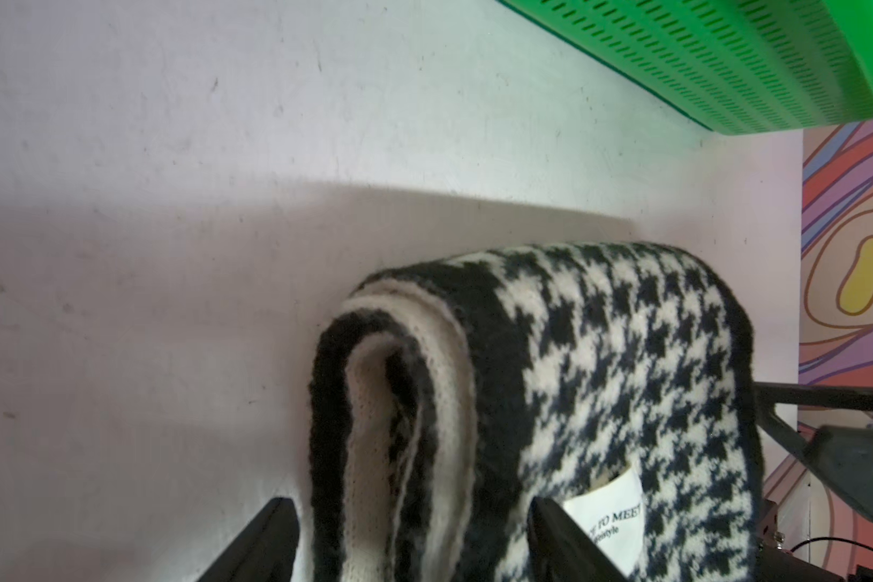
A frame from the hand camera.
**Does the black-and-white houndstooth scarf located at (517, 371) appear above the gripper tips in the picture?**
Yes.

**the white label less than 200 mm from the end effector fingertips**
yes

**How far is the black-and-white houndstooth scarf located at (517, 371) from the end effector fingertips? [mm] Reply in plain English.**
The gap from the gripper tips to the black-and-white houndstooth scarf is around 47 mm.

